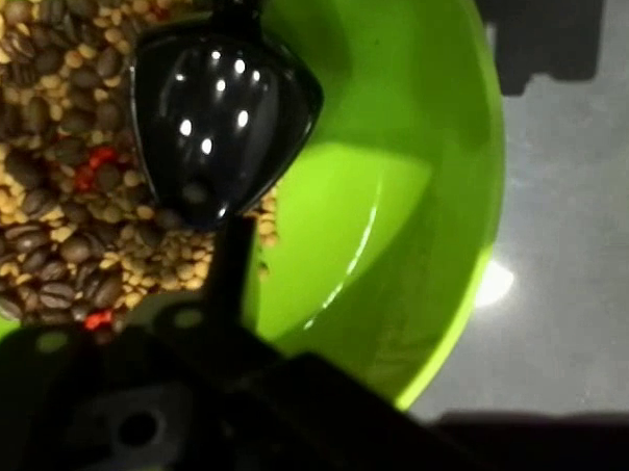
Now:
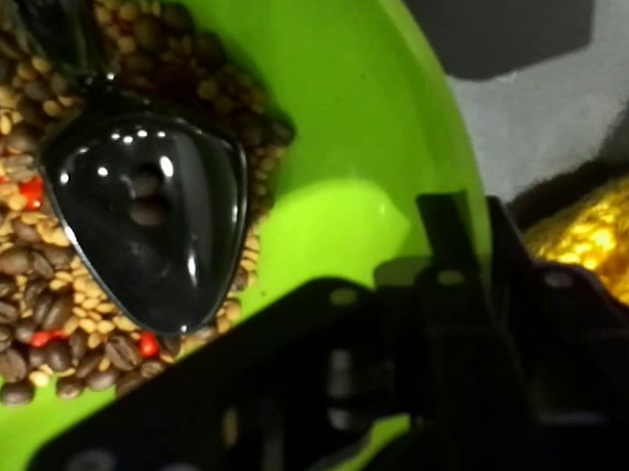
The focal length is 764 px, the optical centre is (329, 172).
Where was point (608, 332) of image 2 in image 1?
on the gripper
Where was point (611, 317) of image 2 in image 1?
on the gripper
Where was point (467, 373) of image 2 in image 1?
on the gripper
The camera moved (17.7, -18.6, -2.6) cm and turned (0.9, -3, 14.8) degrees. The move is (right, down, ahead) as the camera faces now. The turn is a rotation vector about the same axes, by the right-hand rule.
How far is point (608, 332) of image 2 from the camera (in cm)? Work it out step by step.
In image 1: it moves with the camera, so can't triangulate
Estimated depth ≈ 10.5 cm
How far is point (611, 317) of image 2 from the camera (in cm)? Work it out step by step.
In image 1: it moves with the camera, so can't triangulate
Estimated depth ≈ 11.6 cm
